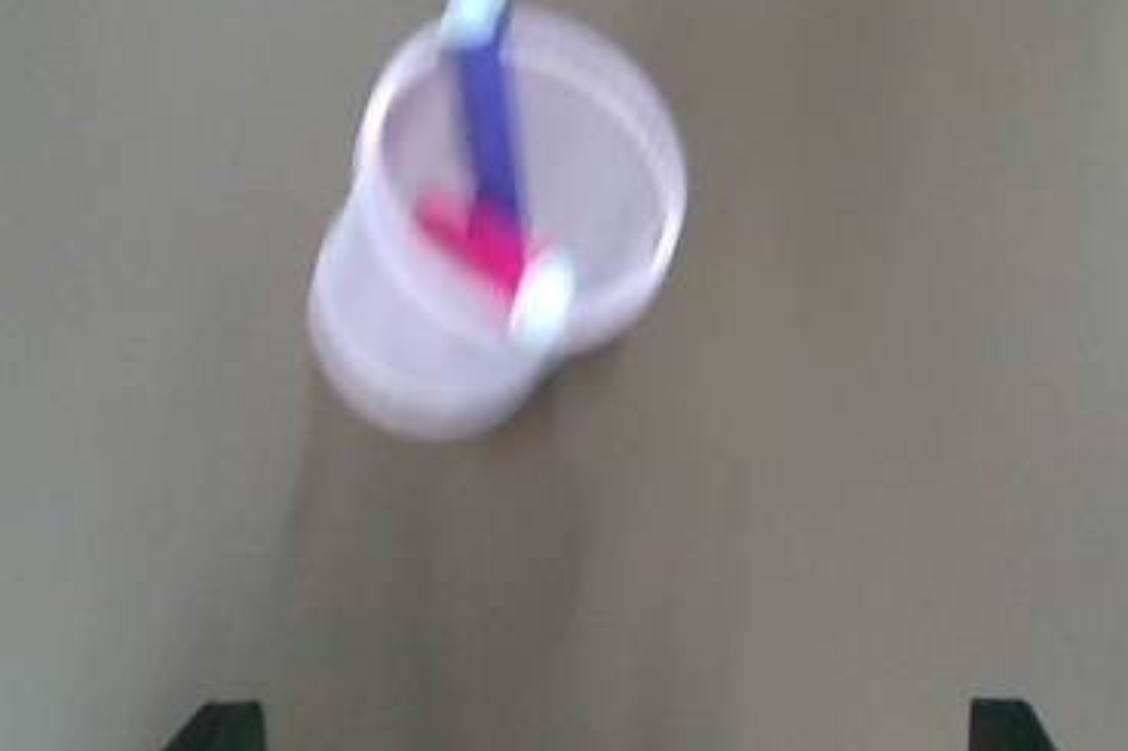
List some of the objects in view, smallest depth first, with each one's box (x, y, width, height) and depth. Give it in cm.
- pink marker: [414, 190, 159, 159], 31.6 cm
- pink plastic cup: [310, 6, 377, 432], 33.1 cm

